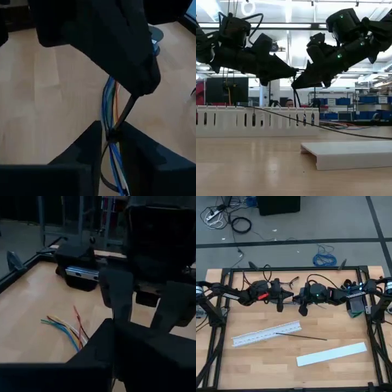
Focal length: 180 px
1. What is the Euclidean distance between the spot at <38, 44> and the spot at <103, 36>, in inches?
13.7 in
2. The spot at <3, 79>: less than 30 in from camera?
yes
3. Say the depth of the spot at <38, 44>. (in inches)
15.3 in
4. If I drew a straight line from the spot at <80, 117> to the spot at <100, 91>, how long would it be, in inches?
2.2 in
